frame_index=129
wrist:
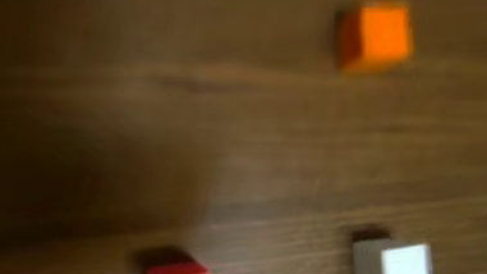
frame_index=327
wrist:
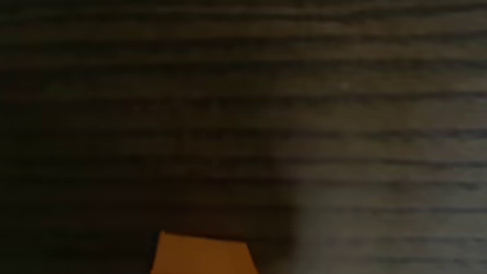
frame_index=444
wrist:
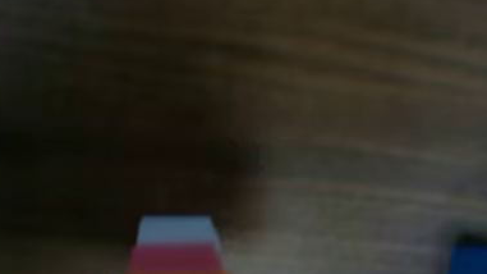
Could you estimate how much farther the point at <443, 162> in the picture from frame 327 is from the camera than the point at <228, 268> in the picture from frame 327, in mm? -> about 26mm
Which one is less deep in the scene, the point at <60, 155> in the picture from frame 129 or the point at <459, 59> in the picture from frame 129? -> the point at <60, 155> in the picture from frame 129
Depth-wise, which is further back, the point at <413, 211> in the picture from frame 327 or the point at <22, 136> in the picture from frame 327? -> the point at <413, 211> in the picture from frame 327
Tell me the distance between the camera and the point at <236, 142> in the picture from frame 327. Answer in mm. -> about 120mm
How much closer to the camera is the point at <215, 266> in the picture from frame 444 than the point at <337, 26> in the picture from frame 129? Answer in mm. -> 142mm
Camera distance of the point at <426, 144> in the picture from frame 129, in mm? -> about 254mm
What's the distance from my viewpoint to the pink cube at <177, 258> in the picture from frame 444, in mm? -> about 110mm
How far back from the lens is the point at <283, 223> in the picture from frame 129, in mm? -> about 221mm
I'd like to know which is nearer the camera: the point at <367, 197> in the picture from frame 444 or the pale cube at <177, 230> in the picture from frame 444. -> the pale cube at <177, 230> in the picture from frame 444
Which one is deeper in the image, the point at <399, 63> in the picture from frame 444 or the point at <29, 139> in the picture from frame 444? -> the point at <399, 63> in the picture from frame 444
